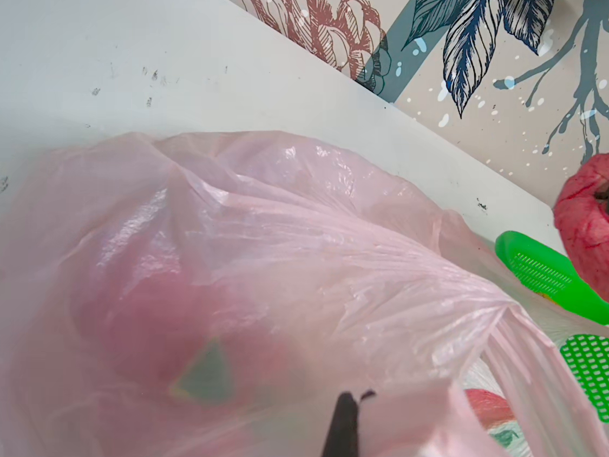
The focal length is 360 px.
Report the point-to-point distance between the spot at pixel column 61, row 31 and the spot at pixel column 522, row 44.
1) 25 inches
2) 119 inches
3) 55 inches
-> 1)
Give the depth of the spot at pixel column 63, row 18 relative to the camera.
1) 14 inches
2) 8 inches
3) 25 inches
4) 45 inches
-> 1)
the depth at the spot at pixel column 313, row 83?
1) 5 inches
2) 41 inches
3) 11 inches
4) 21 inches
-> 4)
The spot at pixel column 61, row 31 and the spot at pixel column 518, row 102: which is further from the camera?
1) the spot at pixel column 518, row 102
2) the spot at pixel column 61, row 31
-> 1)
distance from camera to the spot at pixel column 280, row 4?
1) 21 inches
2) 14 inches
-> 1)
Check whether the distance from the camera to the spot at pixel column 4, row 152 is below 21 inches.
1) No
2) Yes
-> 2)
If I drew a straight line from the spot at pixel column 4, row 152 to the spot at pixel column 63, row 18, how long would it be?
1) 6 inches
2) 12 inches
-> 1)
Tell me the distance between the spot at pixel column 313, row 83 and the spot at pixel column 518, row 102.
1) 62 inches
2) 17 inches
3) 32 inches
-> 2)
